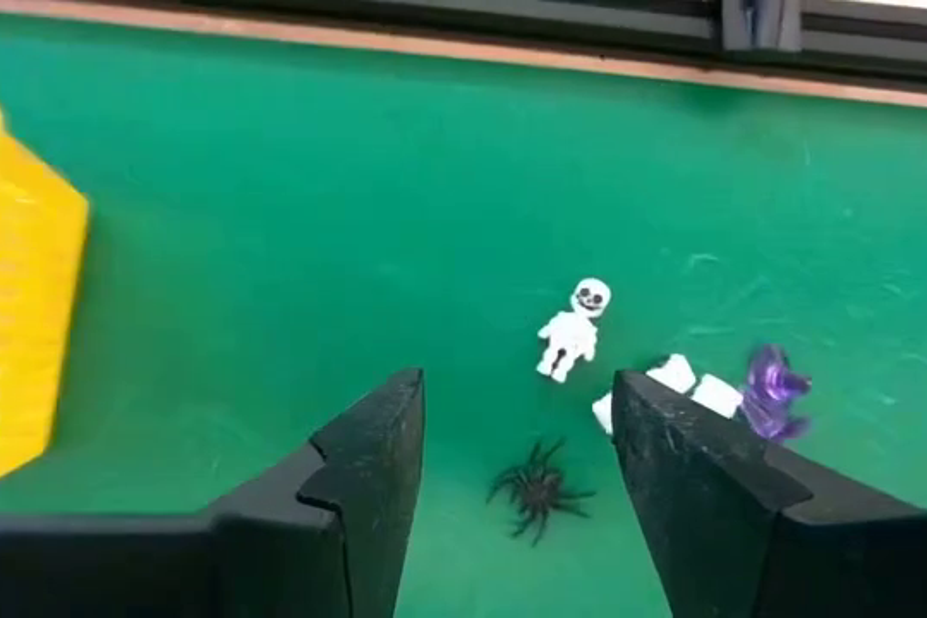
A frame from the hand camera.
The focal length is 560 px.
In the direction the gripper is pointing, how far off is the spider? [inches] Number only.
2
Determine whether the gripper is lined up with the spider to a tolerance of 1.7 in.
no
